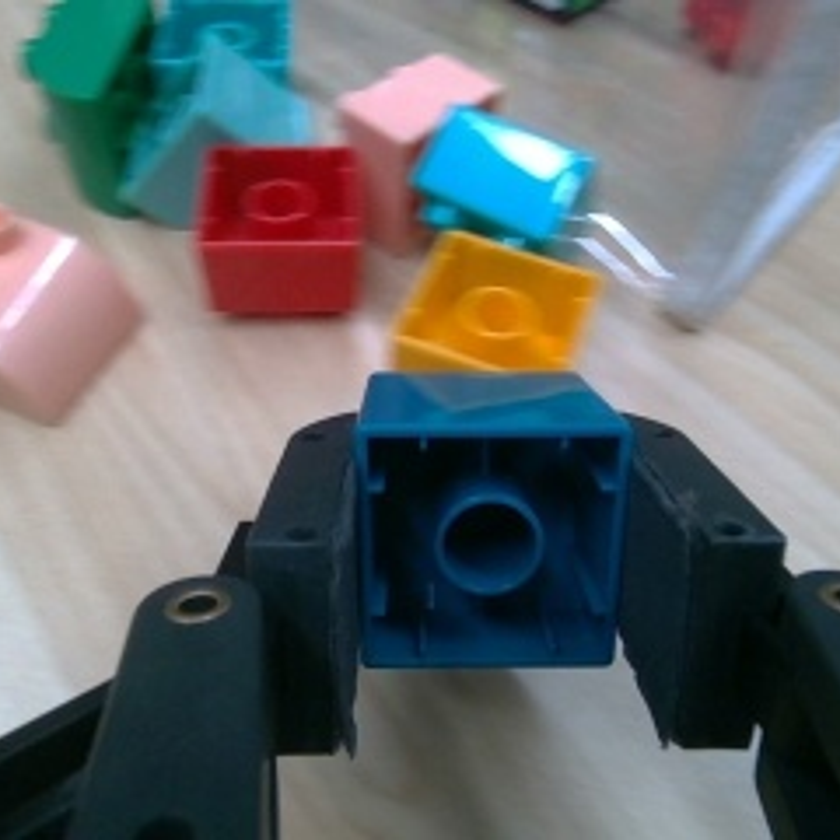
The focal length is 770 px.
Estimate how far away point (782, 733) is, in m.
0.067
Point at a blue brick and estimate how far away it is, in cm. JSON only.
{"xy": [498, 180], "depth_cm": 15.1}
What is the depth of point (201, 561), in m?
0.133
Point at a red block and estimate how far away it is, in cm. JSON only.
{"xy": [278, 239], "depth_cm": 15.3}
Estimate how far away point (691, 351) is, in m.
0.168
